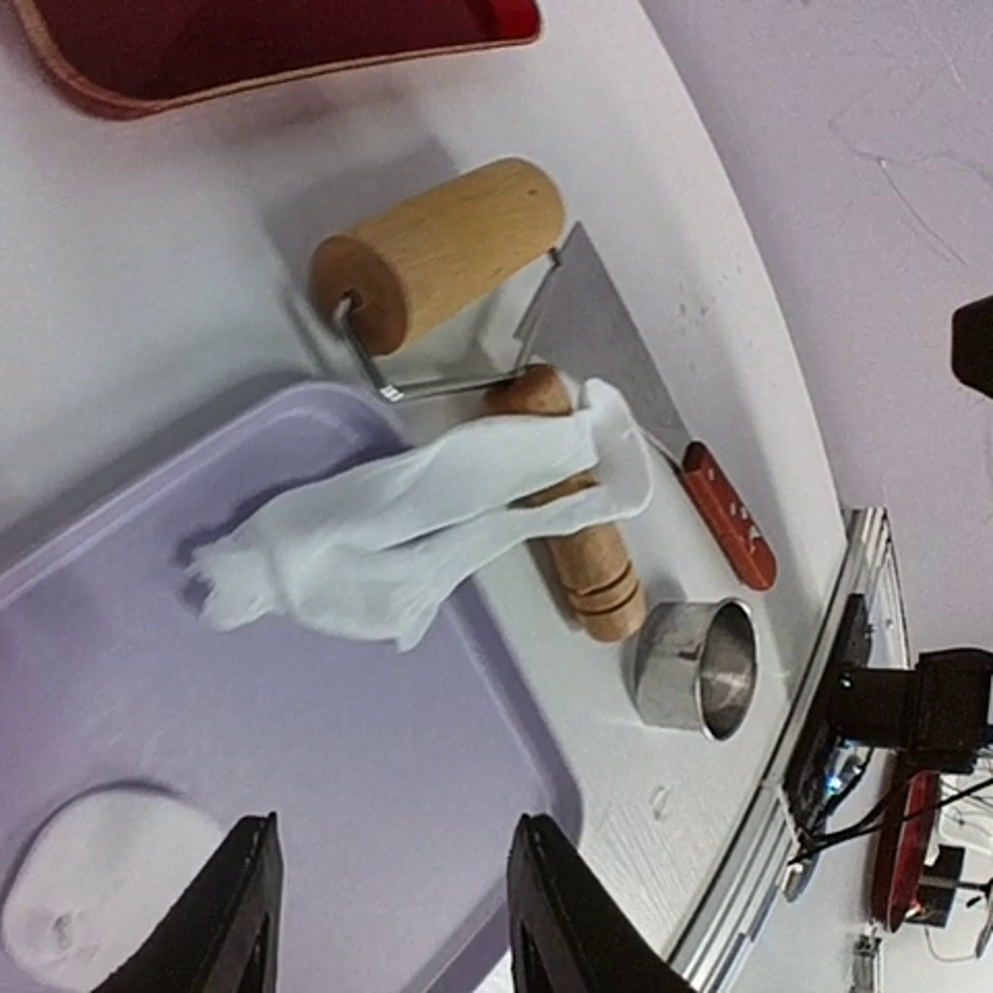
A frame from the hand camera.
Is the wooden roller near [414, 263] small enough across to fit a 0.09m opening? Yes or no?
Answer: Yes
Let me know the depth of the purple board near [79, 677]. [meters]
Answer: 0.161m
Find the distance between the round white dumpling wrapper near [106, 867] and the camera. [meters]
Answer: 0.158m
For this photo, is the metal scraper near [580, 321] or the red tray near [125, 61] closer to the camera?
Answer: The red tray
